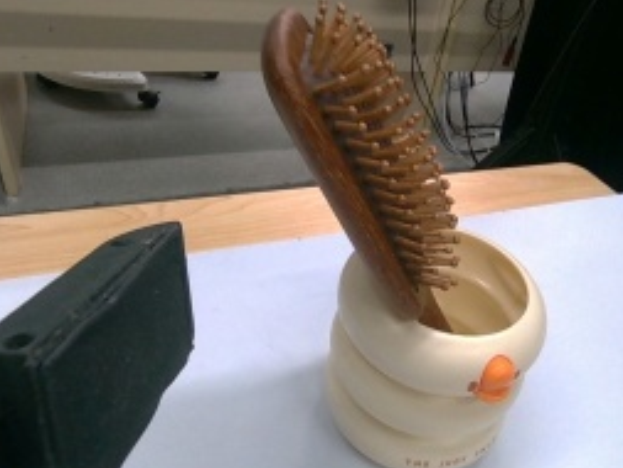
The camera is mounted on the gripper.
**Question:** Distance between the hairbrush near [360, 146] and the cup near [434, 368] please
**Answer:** About 0.10 m, straight-line.

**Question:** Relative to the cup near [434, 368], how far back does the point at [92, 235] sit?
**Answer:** Estimated 0.21 m.

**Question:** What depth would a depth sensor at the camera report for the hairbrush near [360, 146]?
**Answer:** Somewhere near 0.17 m.

